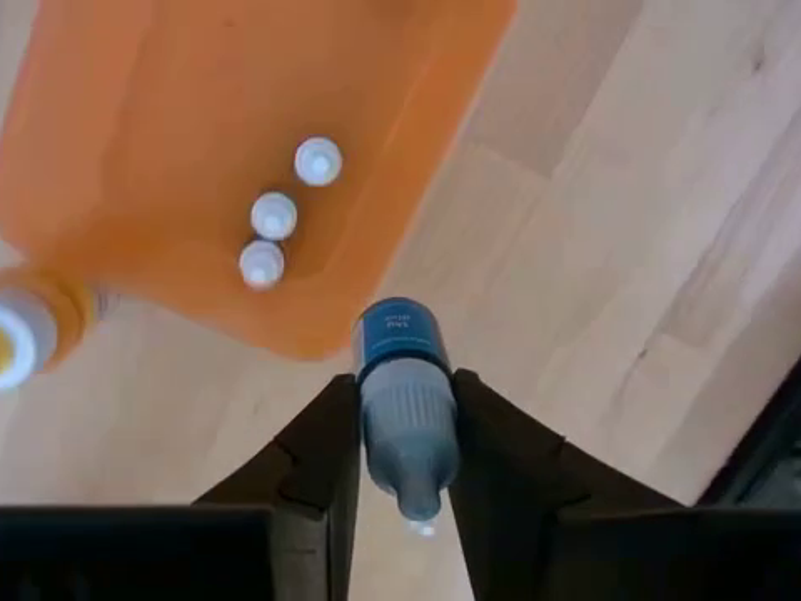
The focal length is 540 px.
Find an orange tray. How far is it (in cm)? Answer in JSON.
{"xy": [174, 92], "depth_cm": 22.1}
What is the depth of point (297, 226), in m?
0.243
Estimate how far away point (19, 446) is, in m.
0.266
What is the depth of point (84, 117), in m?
0.221
